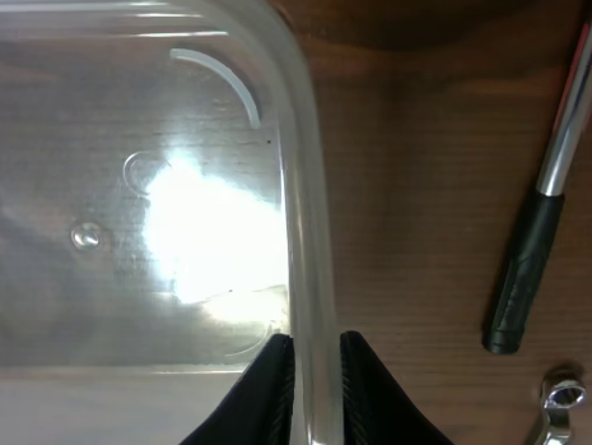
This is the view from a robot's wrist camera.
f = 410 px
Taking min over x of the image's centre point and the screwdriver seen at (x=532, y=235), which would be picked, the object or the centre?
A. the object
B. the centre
B.
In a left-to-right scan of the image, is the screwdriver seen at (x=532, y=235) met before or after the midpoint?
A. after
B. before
A.
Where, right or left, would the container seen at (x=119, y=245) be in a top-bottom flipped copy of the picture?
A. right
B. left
B.
